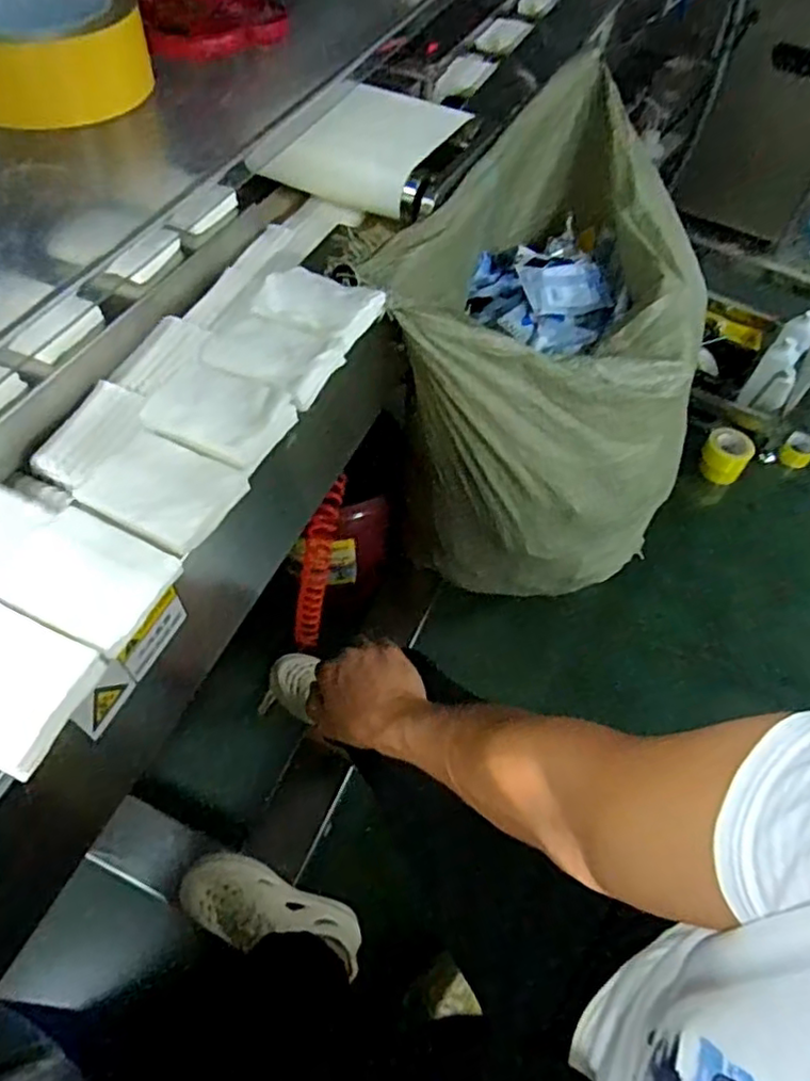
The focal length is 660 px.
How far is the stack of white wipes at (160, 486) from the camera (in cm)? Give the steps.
Edges: (102, 462), (220, 524)
Physical size ≈ 9.4 cm
Size in pixels = √((220 − 102)² + (524 − 462)²) = 133 px
Distance from the camera = focal length × physical size / size in pixels = 660 × 9.4 / 133 = 46.6 cm
